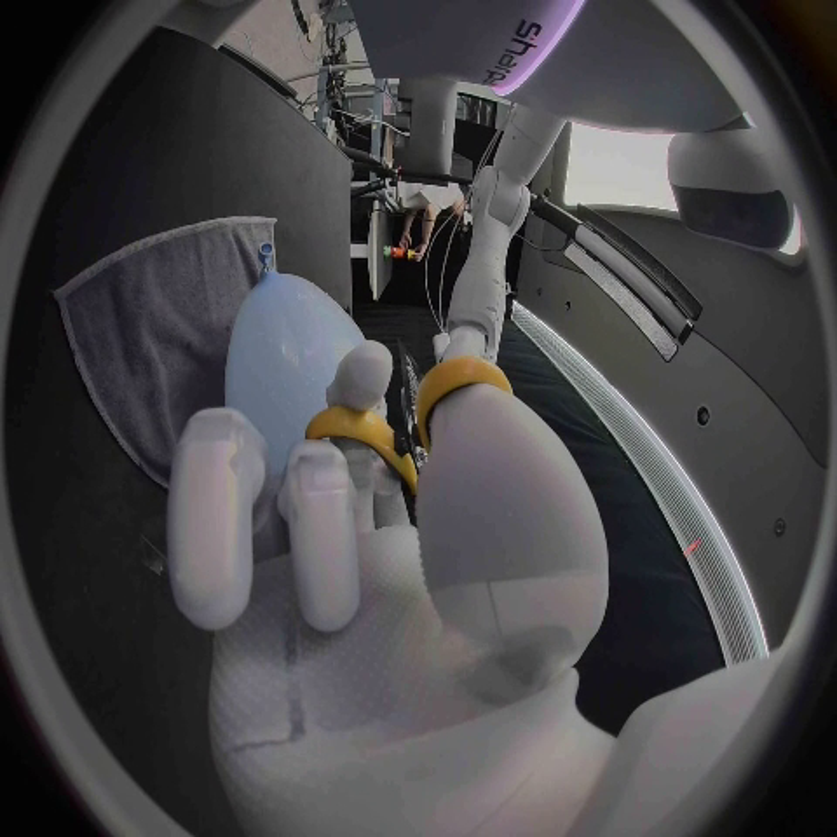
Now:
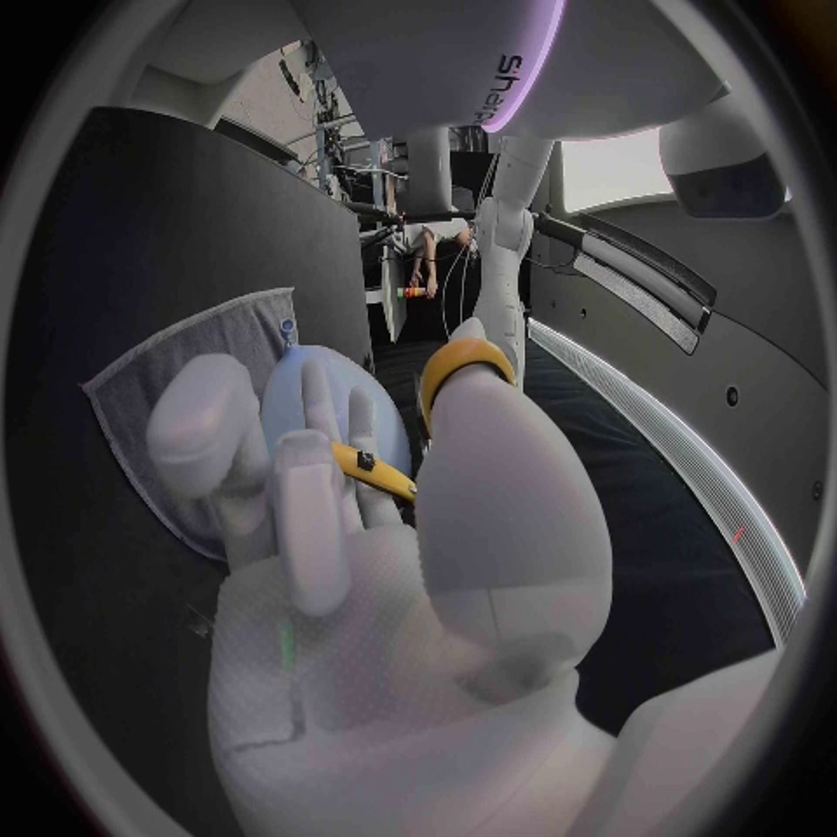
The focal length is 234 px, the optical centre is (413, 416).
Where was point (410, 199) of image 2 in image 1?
[408, 157]
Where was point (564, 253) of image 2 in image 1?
[556, 239]
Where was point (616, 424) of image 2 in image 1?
[586, 418]
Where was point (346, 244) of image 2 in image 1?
[336, 189]
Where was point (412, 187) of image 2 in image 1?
[411, 145]
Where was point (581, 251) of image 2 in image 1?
[574, 241]
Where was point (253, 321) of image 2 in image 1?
[231, 246]
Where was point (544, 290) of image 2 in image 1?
[533, 277]
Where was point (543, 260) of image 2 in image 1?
[535, 241]
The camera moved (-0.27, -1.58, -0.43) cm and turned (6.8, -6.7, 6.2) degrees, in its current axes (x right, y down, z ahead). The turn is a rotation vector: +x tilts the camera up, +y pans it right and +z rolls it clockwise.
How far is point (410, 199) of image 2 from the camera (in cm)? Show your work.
Match in image 1: (408, 157)
Lens distortion: too large to triangulate
Depth ≈ 123.2 cm
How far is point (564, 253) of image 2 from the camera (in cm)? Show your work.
Match in image 1: (556, 239)
Lens distortion: too large to triangulate
Depth ≈ 185.6 cm
